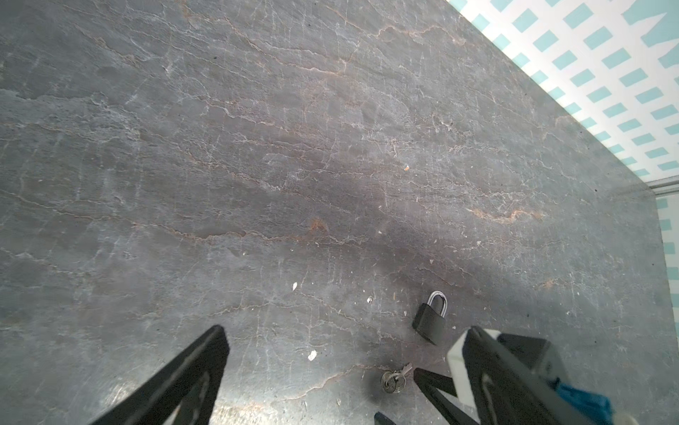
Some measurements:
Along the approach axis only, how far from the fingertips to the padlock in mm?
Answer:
115
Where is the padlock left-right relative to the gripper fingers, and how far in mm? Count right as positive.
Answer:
96
